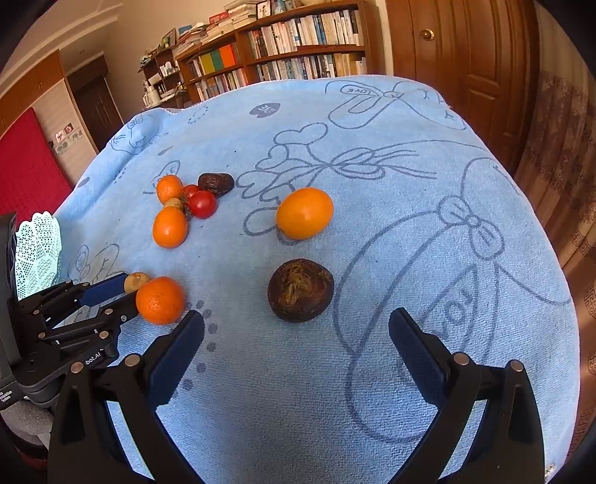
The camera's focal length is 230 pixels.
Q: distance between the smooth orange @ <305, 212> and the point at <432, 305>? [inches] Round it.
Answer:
around 4 in
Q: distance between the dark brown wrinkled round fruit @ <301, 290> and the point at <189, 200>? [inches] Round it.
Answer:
around 6 in
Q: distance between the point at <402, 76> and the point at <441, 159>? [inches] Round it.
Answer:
around 45 in
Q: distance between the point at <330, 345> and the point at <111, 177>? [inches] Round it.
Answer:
around 20 in
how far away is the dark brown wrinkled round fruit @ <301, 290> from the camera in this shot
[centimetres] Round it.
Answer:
around 13 cm
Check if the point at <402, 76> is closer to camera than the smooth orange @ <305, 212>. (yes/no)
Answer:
no
